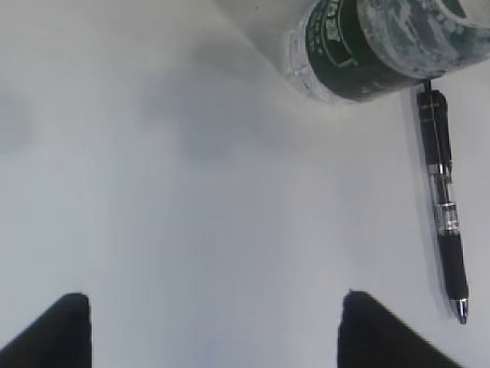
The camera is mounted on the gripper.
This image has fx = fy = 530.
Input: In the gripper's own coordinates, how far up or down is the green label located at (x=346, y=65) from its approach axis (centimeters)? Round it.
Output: You'd move 4 centimeters up.
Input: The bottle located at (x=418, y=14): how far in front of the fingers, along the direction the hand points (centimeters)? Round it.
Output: Looks like 10 centimeters.
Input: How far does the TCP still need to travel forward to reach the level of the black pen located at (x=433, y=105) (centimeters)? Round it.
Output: Estimated 20 centimeters.
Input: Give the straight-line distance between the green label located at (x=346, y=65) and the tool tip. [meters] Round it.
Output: Distance is 0.16 meters.
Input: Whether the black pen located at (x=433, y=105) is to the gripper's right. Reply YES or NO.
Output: YES.
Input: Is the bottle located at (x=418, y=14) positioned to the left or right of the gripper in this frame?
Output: The answer is right.
